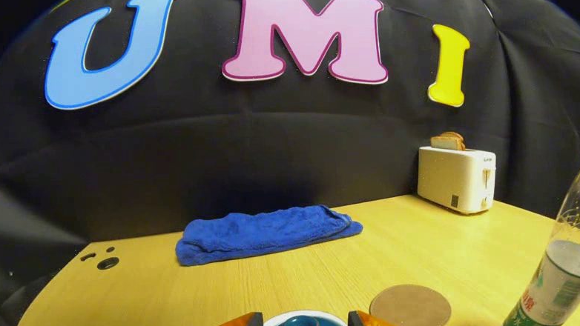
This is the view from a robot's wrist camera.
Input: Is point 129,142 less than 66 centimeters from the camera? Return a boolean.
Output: true
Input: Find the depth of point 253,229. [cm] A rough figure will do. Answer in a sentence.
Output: Point 253,229 is at a depth of 49 centimeters.
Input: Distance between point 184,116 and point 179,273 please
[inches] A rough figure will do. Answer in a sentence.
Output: Measured point to point, point 184,116 and point 179,273 are 13 inches apart.
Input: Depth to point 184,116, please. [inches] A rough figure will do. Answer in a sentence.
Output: In camera coordinates, point 184,116 has a depth of 17 inches.
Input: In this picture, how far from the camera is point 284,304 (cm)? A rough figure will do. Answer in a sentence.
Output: The estimated depth of point 284,304 from the camera is 24 centimeters.
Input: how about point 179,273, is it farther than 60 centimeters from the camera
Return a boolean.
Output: false
